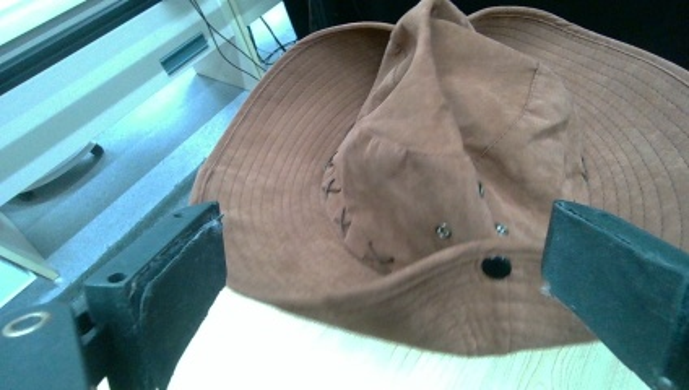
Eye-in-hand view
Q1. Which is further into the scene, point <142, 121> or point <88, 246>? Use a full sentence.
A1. For point <142, 121> versus point <88, 246>, the deeper object is point <142, 121>.

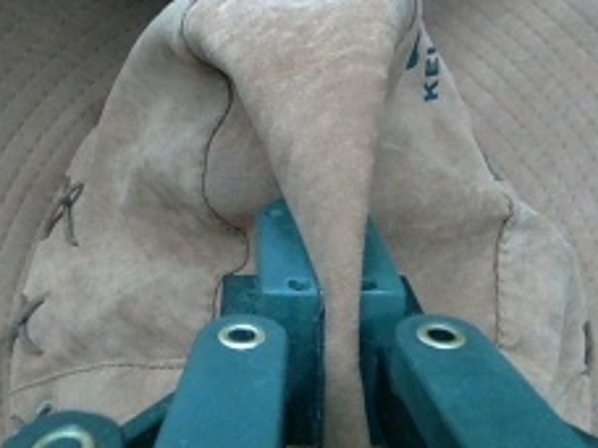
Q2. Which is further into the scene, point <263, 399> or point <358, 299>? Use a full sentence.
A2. For point <263, 399> versus point <358, 299>, the deeper object is point <358, 299>.

